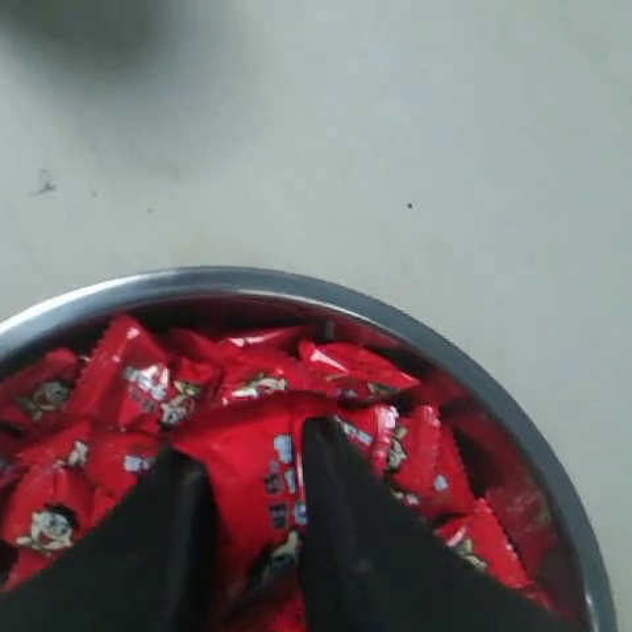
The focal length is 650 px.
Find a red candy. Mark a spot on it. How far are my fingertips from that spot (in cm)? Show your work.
Where the fingertips would meet: pixel (258, 460), depth ≈ 12.0 cm
Red candy: pixel (48, 510), depth ≈ 16.4 cm
Forward = object depth - fingertip depth = 16.4 - 12.0 = 4.4 cm
Right of the fingertips ≈ -5.3 cm
Down from the fingertips ≈ 2.4 cm
Straight-line distance = sqrt(forward^2 + right^2 + down^2) = sqrt(4.4^2 + (-5.3)^2 + 2.4^2) = 7.3 cm
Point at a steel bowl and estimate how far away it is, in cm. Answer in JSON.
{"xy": [241, 296], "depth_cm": 18.0}
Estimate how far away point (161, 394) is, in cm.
17.8
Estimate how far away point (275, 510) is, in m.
0.098
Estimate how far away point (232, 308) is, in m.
0.184
